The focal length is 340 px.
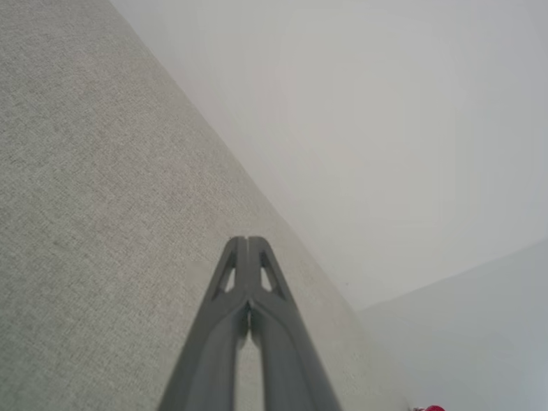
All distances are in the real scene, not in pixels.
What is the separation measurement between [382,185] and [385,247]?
0.15 m

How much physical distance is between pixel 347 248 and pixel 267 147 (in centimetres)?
29.0

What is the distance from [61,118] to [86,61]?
0.286ft

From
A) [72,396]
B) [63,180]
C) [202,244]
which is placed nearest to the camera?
[72,396]

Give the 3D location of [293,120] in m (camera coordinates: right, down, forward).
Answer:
(0.036, -0.158, 0.641)

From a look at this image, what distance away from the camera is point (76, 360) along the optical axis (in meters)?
0.16

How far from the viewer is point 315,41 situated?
56.6cm

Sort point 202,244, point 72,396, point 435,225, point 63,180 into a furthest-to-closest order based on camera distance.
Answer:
point 435,225, point 202,244, point 63,180, point 72,396

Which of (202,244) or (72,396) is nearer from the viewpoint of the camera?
(72,396)

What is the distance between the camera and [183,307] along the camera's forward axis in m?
0.23

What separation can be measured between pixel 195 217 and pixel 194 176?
0.05 m

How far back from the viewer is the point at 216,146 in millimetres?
421

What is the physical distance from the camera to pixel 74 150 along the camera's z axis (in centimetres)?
21.3

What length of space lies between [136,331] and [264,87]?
516 mm

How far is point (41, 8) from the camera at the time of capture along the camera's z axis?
263 millimetres

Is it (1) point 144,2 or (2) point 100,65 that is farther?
(1) point 144,2

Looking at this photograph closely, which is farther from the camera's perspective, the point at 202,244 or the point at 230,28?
the point at 230,28

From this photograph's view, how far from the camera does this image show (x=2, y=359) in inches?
5.21

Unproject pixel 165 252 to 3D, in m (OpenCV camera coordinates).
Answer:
(-0.077, 0.034, 0.238)

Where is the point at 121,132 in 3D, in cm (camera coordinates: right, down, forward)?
(-12.1, -5.8, 26.3)

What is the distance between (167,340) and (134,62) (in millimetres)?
288

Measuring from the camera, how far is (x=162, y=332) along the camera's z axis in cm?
20.3

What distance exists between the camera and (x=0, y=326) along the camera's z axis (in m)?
0.14
